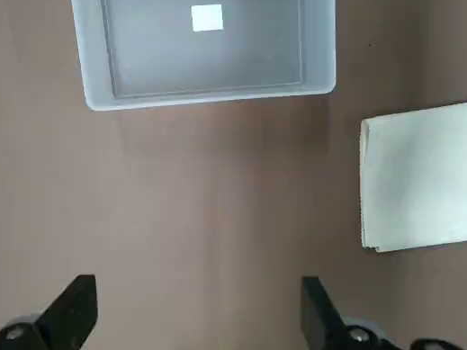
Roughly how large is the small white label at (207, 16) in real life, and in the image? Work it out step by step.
True span ≈ 4.5 cm
Edge pixels: (193, 18), (222, 16)
Span in the image = √((222 − 193)² + (18 − 16)²) = 29 px
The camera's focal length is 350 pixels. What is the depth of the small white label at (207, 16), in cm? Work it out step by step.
Depth = focal length × true span / span in the image = 350 × 4.5 / 29 = 54.3 cm
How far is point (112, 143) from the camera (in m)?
0.555
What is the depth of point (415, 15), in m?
0.538
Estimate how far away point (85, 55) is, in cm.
44.4
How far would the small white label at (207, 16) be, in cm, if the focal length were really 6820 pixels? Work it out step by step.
Depth = focal length × true span / span in the image = 6820 × 4.5 / 29 = 1058.3 cm
